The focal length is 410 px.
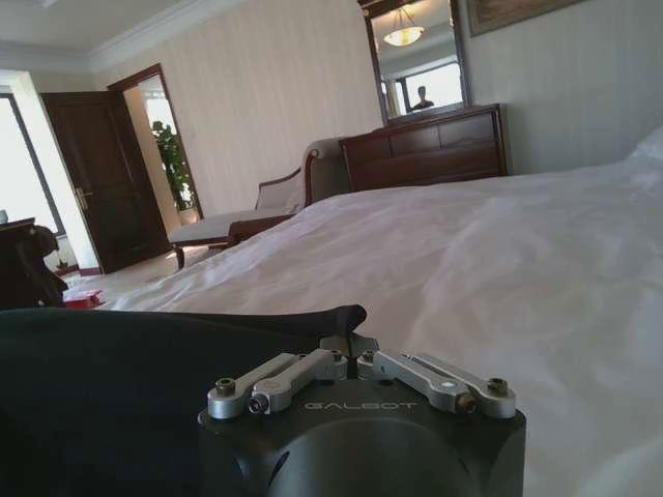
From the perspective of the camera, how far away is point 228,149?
13.773ft

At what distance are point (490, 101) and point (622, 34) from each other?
0.827 m

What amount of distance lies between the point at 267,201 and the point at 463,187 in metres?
2.938

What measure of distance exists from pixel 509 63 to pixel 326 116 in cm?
149.8

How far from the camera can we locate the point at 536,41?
2731 millimetres

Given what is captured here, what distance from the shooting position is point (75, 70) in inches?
174.80

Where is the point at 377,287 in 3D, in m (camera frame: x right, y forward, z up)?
(0.070, 0.559, -0.049)

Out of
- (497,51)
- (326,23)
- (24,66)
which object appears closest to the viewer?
(497,51)

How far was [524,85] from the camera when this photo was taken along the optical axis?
2836 mm

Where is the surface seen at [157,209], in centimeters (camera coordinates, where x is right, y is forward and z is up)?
(-214.6, 512.6, 53.9)

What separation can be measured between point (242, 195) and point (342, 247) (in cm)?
364.9

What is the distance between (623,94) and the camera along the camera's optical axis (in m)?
2.607

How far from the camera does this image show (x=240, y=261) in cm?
88.0

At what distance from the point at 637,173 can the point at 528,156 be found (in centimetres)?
230.8

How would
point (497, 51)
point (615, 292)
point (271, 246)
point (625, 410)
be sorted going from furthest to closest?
1. point (497, 51)
2. point (271, 246)
3. point (615, 292)
4. point (625, 410)

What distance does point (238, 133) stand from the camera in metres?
4.072

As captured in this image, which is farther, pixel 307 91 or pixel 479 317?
pixel 307 91

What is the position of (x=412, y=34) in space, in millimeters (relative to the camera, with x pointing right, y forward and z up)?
(646, 3029, 1641)

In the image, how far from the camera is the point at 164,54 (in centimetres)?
418.5

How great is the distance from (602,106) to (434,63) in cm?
117.3

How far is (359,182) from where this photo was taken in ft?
10.229

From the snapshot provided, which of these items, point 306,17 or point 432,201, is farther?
point 306,17
